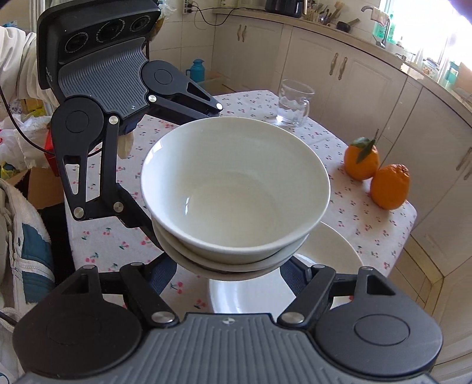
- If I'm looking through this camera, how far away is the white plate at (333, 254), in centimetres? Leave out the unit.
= 24.9
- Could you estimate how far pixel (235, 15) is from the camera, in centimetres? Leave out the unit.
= 126.1
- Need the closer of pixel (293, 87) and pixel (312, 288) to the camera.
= pixel (312, 288)
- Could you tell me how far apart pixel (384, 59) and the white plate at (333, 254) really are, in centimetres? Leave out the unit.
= 102.5
